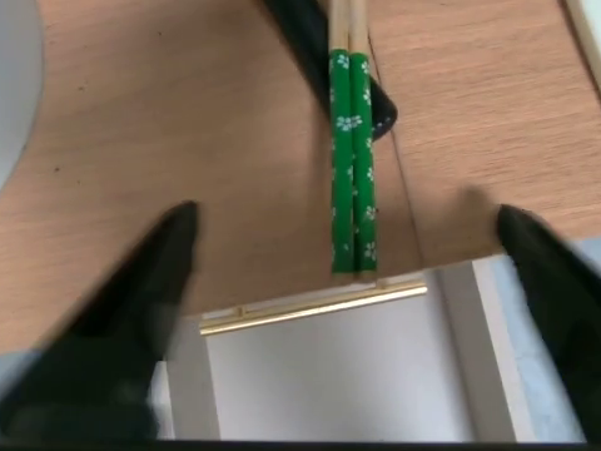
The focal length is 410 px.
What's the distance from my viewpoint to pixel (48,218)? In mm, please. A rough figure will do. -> 146
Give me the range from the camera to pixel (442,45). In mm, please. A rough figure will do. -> 149
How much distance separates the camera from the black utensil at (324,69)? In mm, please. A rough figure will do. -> 142
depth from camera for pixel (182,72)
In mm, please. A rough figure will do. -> 154
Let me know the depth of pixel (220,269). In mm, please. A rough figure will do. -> 140
